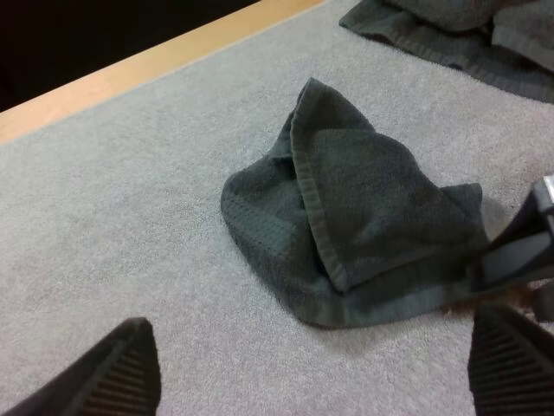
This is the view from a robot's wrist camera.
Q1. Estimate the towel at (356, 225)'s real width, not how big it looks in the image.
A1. 19.9cm

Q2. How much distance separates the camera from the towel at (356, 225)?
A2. 39.8cm

